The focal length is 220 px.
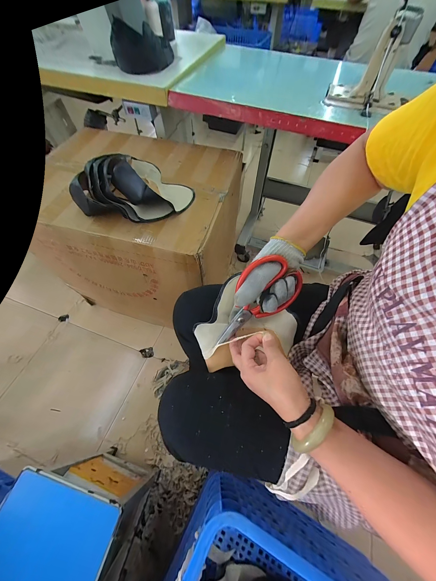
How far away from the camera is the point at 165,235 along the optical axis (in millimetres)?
555

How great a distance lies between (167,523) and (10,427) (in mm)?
713

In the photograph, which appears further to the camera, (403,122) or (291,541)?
(291,541)

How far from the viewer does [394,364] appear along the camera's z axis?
20.7 centimetres

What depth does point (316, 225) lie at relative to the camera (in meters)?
0.338

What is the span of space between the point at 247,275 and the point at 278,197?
112.4cm

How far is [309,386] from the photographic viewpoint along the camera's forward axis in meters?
0.347

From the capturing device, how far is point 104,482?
0.568m

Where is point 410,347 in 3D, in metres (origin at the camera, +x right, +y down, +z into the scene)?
(0.166, 0.049, 0.188)

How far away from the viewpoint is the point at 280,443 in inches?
11.78

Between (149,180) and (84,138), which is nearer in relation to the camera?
(149,180)

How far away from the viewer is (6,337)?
103.2cm

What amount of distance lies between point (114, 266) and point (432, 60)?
249.9 cm

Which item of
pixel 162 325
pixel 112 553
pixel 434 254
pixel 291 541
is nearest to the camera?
pixel 434 254

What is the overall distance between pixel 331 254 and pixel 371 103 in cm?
84.5

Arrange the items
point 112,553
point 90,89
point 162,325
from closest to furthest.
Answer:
point 112,553
point 90,89
point 162,325

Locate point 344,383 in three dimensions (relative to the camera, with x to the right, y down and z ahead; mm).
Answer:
(182, 134, 313)

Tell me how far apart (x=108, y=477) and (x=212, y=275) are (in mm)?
925

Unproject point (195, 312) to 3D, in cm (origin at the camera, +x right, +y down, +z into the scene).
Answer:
(-4.2, 4.2, 40.8)

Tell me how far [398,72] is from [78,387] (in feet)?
5.820

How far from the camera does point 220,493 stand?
427 millimetres

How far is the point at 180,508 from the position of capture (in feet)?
2.369

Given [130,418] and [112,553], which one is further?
[130,418]
